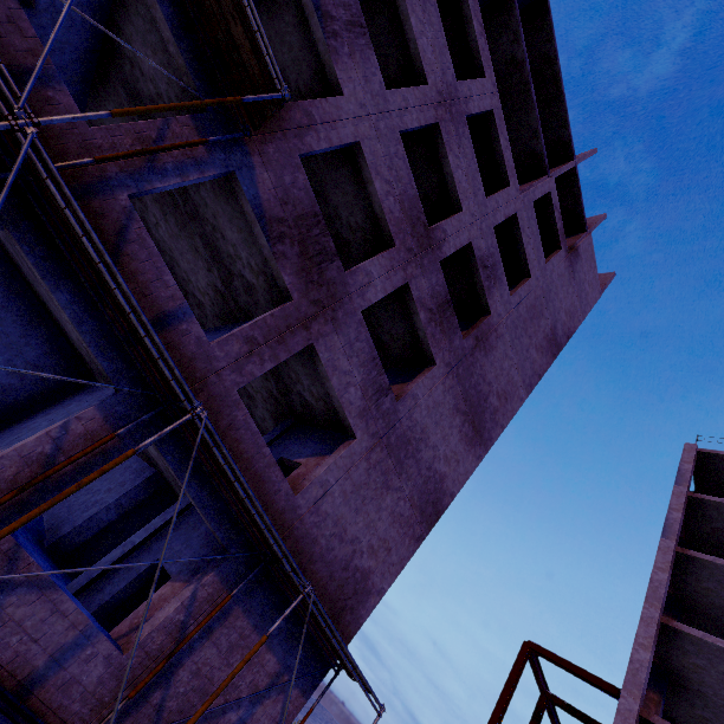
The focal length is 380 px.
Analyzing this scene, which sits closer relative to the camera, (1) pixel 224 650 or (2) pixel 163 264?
(2) pixel 163 264

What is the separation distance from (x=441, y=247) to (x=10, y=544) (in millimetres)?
12458

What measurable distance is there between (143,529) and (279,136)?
427 inches

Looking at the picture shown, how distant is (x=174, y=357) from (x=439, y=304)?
8.40 meters

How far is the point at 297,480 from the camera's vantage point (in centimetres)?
1010

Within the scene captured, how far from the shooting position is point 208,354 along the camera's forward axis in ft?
24.6

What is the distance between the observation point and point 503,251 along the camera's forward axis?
17.9m

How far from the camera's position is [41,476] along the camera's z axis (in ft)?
18.3

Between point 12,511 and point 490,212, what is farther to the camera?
point 490,212

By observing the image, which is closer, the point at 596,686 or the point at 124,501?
the point at 124,501

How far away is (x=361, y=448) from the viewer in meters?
10.2

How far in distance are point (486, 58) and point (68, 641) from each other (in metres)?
20.5

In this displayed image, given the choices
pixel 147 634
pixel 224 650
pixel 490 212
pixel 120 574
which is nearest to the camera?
pixel 147 634

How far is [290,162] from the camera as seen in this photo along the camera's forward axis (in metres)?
8.78

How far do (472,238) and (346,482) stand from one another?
975cm

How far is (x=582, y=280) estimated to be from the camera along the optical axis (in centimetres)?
2152

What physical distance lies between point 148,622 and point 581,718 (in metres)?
21.3

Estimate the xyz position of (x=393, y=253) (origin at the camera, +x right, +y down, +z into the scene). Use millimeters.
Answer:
(921, -3145, 11091)

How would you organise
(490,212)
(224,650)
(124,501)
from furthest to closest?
(490,212), (124,501), (224,650)

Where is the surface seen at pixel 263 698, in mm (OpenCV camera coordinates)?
(-2172, 7426, 8225)

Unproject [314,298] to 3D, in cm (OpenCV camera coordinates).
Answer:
(-116, -153, 920)

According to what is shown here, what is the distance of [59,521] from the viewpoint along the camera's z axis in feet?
44.4

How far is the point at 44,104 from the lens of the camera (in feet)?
19.2
